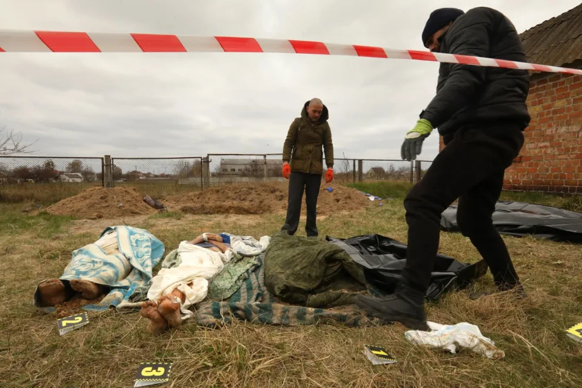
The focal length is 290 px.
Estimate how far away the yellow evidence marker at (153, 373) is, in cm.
114.1
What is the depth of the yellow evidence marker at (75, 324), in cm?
161.8
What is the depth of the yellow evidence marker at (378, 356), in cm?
123.5
